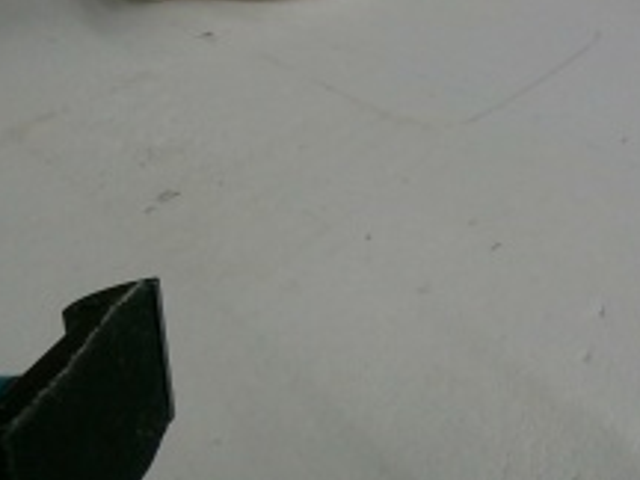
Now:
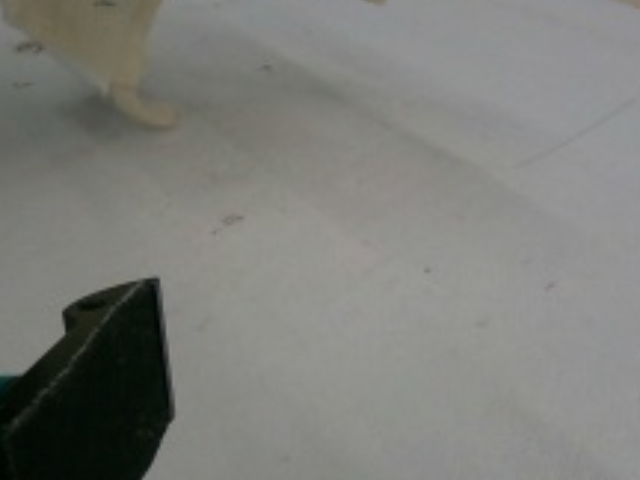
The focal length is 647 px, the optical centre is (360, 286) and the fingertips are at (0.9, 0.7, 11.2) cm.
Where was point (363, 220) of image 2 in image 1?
[304, 189]
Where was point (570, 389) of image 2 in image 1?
[513, 353]
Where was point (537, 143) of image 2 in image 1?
[487, 98]
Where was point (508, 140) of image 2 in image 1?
[456, 97]
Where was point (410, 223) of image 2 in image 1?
[352, 189]
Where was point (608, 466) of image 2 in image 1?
[550, 431]
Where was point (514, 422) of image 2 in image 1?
[453, 390]
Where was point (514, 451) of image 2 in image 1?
[452, 421]
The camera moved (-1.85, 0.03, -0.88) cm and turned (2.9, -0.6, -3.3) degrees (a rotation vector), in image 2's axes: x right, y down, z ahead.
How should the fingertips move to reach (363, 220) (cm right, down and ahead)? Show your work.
Match in image 1: (304, 189)
Lens distortion: small
Corrected for the turn = (304, 189) rotated by (-2.9, 0.6, 3.3) degrees = (316, 219)
Shift in x = 316 − 363 = -47 px
Pixels from centre = 316 − 360 = -44 px
Depth = (focal length × move right − pixels from centre × move ahead) / shift = (647 × (-1.85) − (-44) × (-0.88)) / (-47) = (-1196.95 − 38.72) / (-47) = -1235.67 / (-47) = 26.3 cm
Right of the camera = (x − centre x) × depth / focal length = (363 − 360) × 26.3 / 647 = 0.1 cm
Down from the camera = (y − centre y) × depth / focal length = (220 − 286) × 26.3 / 647 = -2.7 cm
From the fingertips = (right, down, depth) − fingertips = (0.1, -2.7, 26.3) − (0.9, 0.7, 11.2) = (-0.8, -3.4, 15.1) cm
Between the fingers? no
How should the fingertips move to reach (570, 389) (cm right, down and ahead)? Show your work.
Match in image 1: (513, 353)
Lens distortion: small
Corrected for the turn = (513, 353) rotated by (-2.9, 0.6, 3.3) degrees = (516, 396)
Shift in x = 516 − 570 = -54 px
Pixels from centre = 516 − 360 = 156 px
Depth = (focal length × move right − pixels from centre × move ahead) / shift = (647 × (-1.85) − 156 × (-0.88)) / (-54) = (-1196.95 − (-137.28)) / (-54) = -1059.67 / (-54) = 19.6 cm
Right of the camera = (x − centre x) × depth / focal length = (570 − 360) × 19.6 / 647 = 6.4 cm
Down from the camera = (y − centre y) × depth / focal length = (389 − 286) × 19.6 / 647 = 3.1 cm
From the fingertips = (right, down, depth) − fingertips = (6.4, 3.1, 19.6) − (0.9, 0.7, 11.2) = (5.5, 2.4, 8.4) cm
Between the fingers? no
